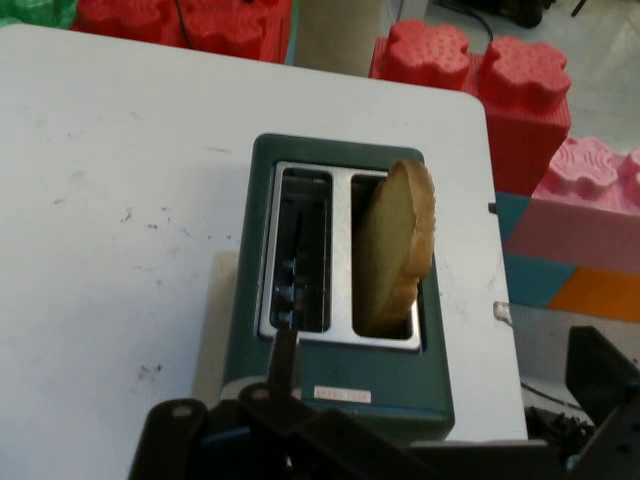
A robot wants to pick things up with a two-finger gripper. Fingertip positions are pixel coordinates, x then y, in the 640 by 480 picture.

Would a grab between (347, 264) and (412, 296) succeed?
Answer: No

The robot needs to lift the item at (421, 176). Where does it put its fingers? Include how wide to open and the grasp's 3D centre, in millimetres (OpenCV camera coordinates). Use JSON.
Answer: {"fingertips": [[375, 222], [440, 227]], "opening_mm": 40, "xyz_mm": [53, -9, 368]}

